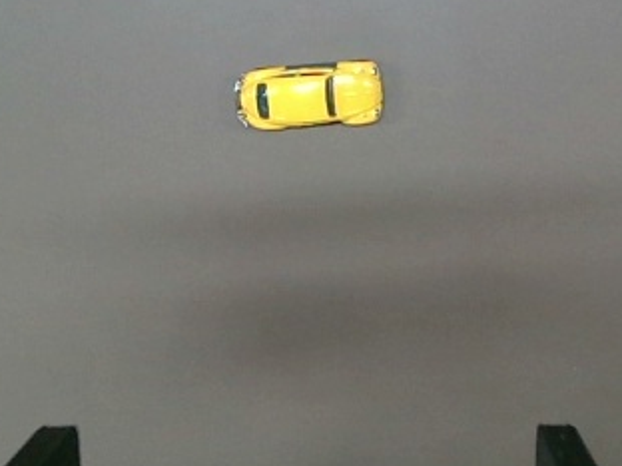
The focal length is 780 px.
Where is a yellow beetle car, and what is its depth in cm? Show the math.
Location: (341, 92)
Edge pixels: (236, 98), (382, 91)
Size in pixels = √((382 − 236)² + (98 − 91)²) = 146 px
Real size ≈ 10.9 cm
Depth = focal length × real size / size in pixels = 780 × 10.9 / 146 = 58.2 cm
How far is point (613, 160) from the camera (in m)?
0.599
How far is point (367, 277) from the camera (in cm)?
61.7
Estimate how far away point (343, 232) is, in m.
0.612
